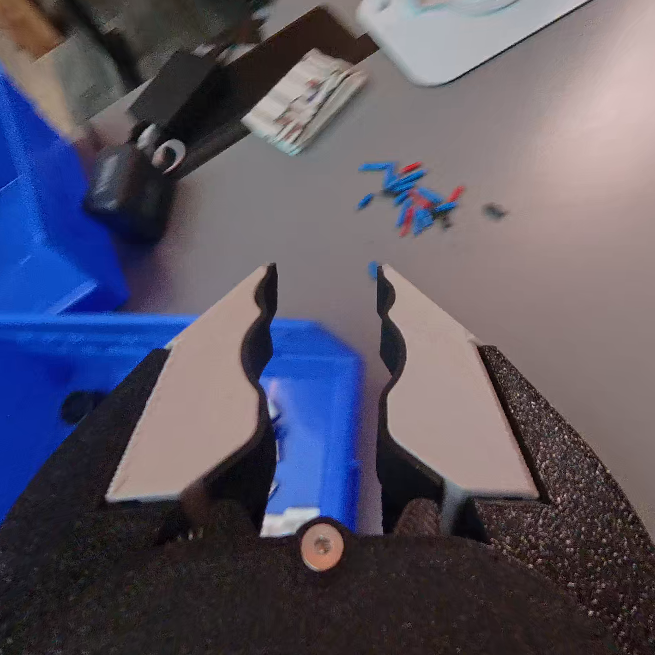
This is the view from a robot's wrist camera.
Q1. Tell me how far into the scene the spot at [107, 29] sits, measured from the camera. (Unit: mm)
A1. Somewhere near 1821 mm.

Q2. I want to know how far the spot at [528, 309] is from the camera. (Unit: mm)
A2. I'd estimate 262 mm.

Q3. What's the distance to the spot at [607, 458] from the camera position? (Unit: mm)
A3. About 227 mm from the camera.

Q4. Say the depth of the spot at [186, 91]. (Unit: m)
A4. The depth is 0.390 m.

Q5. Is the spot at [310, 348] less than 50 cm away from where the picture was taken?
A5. yes

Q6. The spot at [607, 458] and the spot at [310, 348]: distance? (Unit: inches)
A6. Around 7.6 in, point to point.

